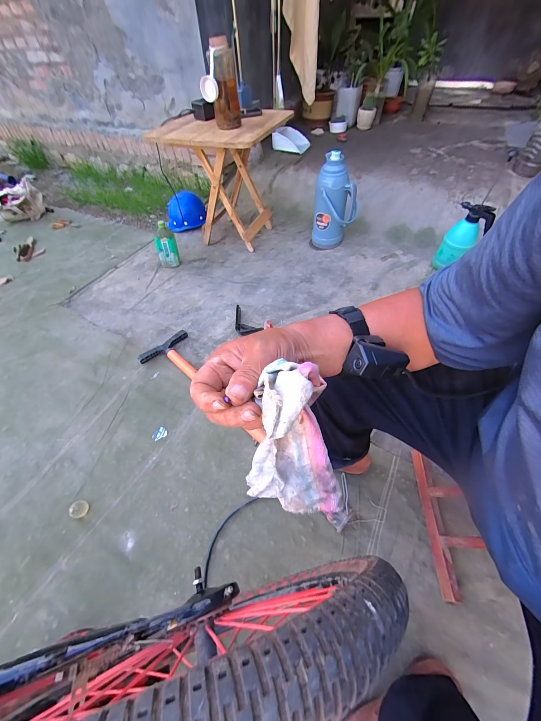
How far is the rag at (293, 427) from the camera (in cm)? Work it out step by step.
Opposite edges: (294, 362), (293, 513)
Actual span ≈ 14.5 cm
Span in the image = √((294 − 293)² + (513 − 362)²) = 151 px
Focal length ≈ 270 px
Distance from the camera = focal length × actual span ÷ span in the image = 270 × 14.5 ÷ 151 = 25.9 cm
